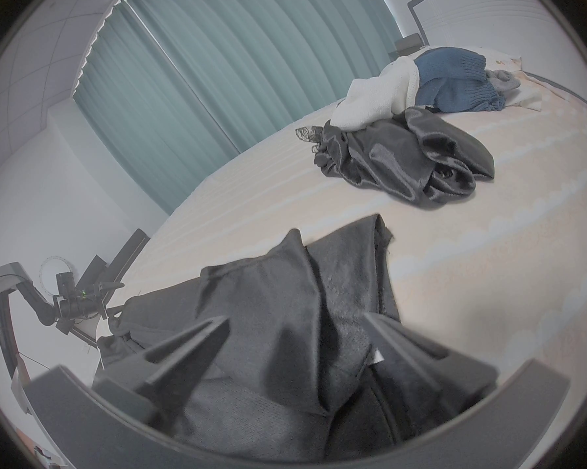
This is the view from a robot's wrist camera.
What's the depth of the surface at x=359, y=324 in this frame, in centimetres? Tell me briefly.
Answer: The camera sees the surface at x=359, y=324 at a depth of 9.1 centimetres.
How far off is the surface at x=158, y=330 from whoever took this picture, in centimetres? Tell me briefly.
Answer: The surface at x=158, y=330 sits 19.0 centimetres from the camera.
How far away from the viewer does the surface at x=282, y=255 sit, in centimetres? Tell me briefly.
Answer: From the lens, the surface at x=282, y=255 is about 16.8 centimetres away.
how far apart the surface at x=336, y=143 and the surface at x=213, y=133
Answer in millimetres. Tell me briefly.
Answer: The surface at x=336, y=143 and the surface at x=213, y=133 sit about 1667 millimetres from each other.
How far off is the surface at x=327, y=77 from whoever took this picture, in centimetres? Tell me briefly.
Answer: The distance between the lens and the surface at x=327, y=77 is 102.1 centimetres.
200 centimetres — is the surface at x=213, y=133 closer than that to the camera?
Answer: Yes.
